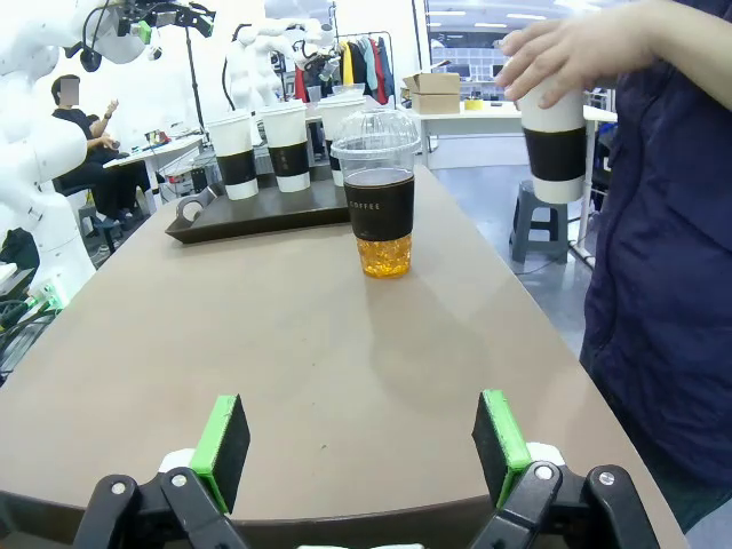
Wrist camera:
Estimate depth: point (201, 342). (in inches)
15.1 in
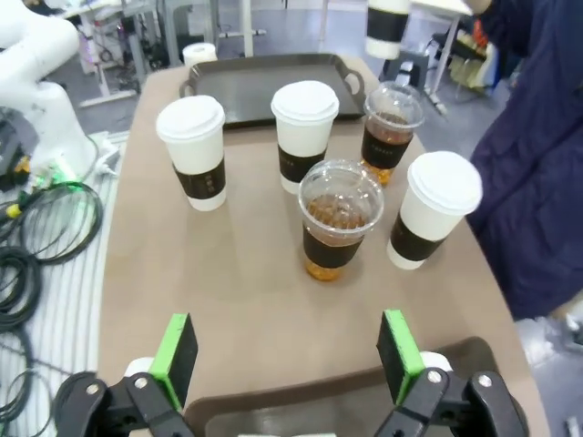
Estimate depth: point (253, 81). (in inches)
28.8 in
